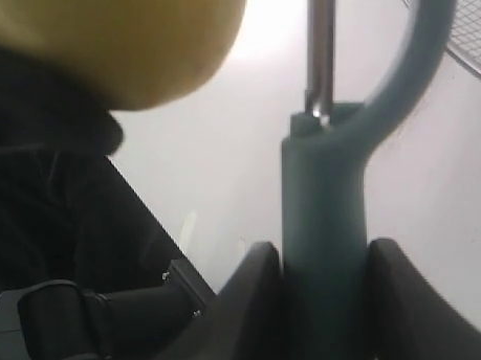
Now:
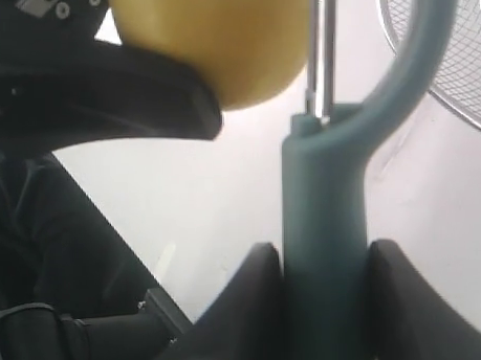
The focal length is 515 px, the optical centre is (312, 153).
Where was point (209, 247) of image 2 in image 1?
[228, 217]
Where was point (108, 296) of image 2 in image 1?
[140, 263]
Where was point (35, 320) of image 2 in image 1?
[56, 298]
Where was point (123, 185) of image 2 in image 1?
[145, 154]
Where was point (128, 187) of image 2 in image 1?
[150, 156]
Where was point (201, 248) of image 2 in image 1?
[221, 218]
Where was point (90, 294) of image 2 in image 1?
[124, 261]
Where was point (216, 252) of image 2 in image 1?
[235, 222]
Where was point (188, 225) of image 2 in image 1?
[207, 194]
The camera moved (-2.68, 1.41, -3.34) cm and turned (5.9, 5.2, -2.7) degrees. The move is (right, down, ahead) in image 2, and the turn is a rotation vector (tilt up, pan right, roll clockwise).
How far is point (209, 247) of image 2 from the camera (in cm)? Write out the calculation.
Match in image 1: (228, 217)
Lens distortion: small
Without the rotation = (228, 217) rotated by (-5.9, -5.2, 2.7) degrees = (173, 268)
Disparity in x = 173 − 209 = -36 px
Pixels from centre = 173 − 312 = -139 px
Depth = (focal length × move right − pixels from centre × move ahead) ÷ disparity = (515 × (-2.68) − (-139) × (-3.34)) ÷ (-36) = (-1380.2 − 464.26) ÷ (-36) = -1844.46 ÷ (-36) = 51.2 cm
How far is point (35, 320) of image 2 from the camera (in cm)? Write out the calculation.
Match in image 1: (56, 298)
Lens distortion: small
Without the rotation = (56, 298) rotated by (-5.9, -5.2, 2.7) degrees = (-24, 352)
Disparity in x = -24 − 35 = -59 px
Pixels from centre = -24 − 312 = -336 px
Depth = (focal length × move right − pixels from centre × move ahead) ÷ disparity = (515 × (-2.68) − (-336) × (-3.34)) ÷ (-59) = (-1380.2 − 1122.24) ÷ (-59) = -2502.44 ÷ (-59) = 42.4 cm
